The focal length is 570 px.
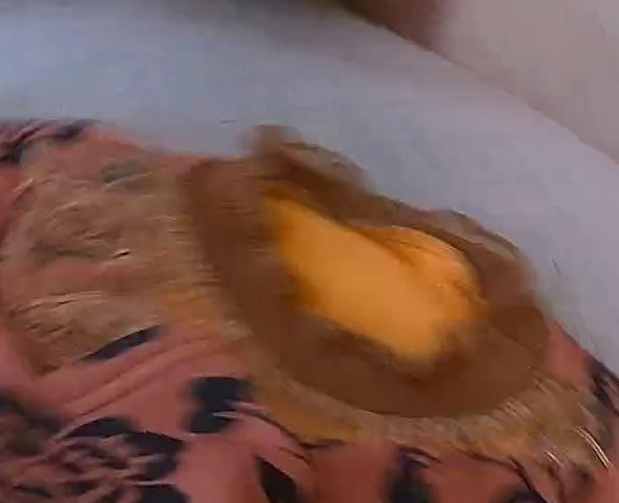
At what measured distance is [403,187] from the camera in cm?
25.8

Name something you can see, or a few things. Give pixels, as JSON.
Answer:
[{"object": "garment", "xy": [143, 455]}]

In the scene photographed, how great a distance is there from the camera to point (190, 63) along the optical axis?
278 mm

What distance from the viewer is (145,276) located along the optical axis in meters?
0.157

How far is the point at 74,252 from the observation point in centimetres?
15.7

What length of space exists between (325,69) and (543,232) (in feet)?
0.455

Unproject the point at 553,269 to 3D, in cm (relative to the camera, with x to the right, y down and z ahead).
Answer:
(11.5, 0.2, 26.0)

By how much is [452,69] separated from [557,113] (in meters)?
0.081

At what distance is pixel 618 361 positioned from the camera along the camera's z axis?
9.36 inches

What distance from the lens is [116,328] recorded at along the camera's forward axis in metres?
0.142

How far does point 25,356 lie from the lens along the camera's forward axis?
127mm

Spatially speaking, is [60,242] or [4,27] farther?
[4,27]

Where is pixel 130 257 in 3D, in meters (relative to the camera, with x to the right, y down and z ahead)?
(-0.050, 0.000, 0.160)

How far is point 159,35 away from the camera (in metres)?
0.290

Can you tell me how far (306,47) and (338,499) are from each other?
254 millimetres

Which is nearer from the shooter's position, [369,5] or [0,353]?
[0,353]

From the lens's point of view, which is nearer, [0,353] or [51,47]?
[0,353]

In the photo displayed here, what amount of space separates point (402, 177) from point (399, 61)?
4.56 inches
